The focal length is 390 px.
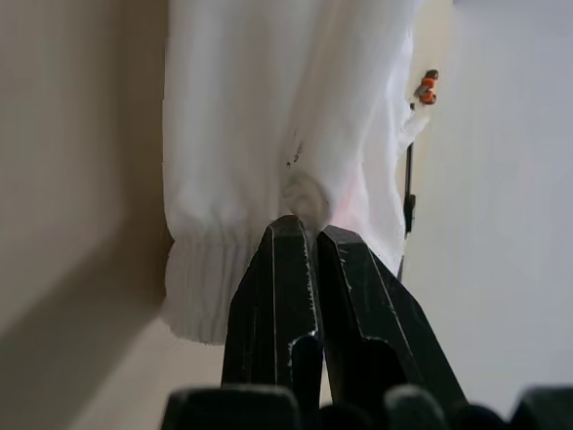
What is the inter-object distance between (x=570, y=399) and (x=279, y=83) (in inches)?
3.12

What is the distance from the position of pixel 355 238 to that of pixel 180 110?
0.168 feet

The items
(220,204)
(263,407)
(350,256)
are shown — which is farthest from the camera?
(220,204)

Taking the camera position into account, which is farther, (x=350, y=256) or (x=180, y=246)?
(x=180, y=246)

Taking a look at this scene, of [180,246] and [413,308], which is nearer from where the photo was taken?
[413,308]

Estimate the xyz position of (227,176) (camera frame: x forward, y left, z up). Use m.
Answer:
(0.099, 0.015, 0.010)

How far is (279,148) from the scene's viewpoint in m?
0.096

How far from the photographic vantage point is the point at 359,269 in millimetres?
69

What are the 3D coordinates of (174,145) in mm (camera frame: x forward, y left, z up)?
(94, 28, 17)

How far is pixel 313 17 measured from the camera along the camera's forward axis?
0.086 m

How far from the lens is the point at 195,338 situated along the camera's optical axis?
0.103 metres

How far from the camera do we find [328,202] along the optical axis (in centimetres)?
8.6

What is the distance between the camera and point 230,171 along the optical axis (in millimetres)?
99

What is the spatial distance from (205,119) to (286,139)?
21 millimetres

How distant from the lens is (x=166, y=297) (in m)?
0.120

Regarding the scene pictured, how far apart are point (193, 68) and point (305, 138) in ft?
0.100

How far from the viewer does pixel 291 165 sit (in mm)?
91

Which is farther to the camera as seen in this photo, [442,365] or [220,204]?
[220,204]

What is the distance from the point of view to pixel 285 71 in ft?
0.299

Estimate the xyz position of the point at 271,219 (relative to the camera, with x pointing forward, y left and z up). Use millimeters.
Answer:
(97, 4, -1)

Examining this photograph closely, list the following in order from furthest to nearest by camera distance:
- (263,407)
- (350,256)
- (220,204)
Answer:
(220,204)
(350,256)
(263,407)

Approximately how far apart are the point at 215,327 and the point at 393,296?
5.4 centimetres
